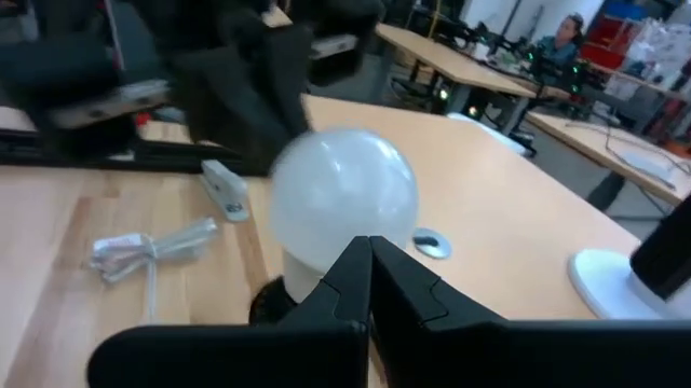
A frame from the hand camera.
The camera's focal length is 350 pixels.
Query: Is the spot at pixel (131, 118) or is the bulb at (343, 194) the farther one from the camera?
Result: The spot at pixel (131, 118)
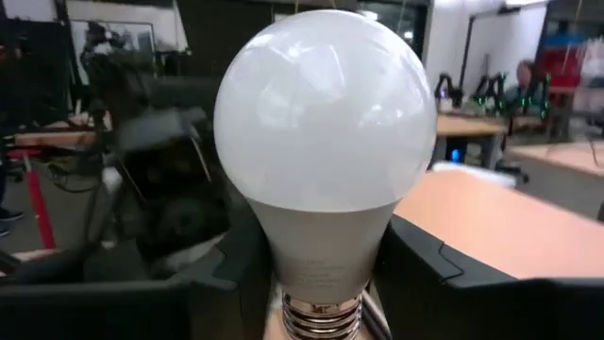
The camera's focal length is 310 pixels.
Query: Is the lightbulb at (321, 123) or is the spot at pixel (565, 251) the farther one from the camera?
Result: The spot at pixel (565, 251)
